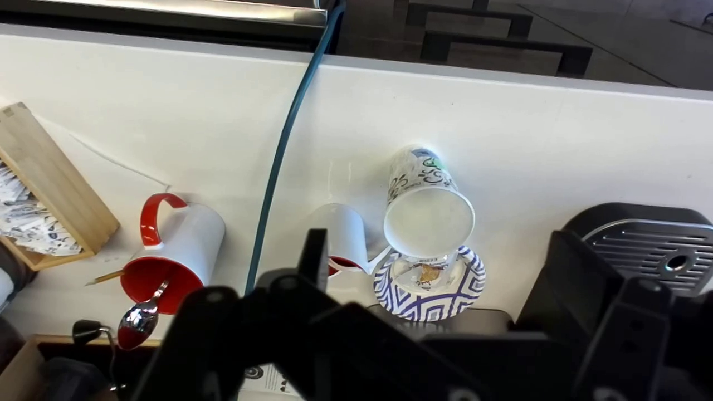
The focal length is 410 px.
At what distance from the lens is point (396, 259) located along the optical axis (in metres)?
0.518

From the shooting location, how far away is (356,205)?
0.516m

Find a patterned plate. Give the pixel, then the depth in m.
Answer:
(424, 308), 0.577 m

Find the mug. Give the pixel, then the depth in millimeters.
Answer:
(191, 240), 461 millimeters

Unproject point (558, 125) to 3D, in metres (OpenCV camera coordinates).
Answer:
(0.219, -0.085, 0.452)

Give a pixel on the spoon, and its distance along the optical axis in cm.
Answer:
(139,318), 44.0 cm

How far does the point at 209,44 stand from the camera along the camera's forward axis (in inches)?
16.75

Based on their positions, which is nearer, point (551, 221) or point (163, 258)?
point (163, 258)

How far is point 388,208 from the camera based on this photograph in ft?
1.261

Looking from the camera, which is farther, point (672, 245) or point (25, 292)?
point (25, 292)

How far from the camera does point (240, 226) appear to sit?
1.756 ft

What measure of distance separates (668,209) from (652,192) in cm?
2.9

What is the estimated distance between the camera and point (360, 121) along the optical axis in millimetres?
452

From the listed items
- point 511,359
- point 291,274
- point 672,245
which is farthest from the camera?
point 672,245

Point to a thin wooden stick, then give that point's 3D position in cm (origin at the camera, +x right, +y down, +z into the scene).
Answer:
(106, 277), at (-36.3, 10.8, 58.7)

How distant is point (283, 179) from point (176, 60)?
170 mm

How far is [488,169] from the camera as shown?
484 millimetres

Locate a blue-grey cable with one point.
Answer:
(276, 162)

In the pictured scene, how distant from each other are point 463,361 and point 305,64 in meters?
0.383

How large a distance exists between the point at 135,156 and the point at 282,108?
18.9 centimetres

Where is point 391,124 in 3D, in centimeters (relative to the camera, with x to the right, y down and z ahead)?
(3.5, -8.6, 45.4)

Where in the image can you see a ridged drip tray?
[628, 245]

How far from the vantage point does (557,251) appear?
15.2 centimetres
